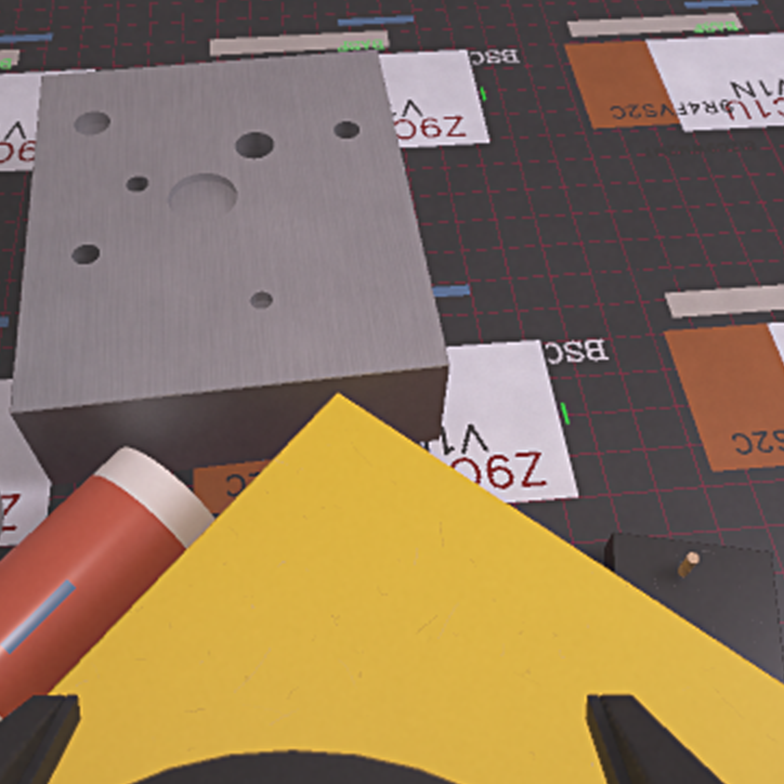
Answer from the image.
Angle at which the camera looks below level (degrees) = 56
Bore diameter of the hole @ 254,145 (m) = 0.02
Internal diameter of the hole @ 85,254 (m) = 0.01
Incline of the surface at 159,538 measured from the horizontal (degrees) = 37
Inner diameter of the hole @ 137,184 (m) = 0.01
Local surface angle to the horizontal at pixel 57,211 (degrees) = 0
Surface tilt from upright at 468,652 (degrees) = 90
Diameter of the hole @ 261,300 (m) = 0.01
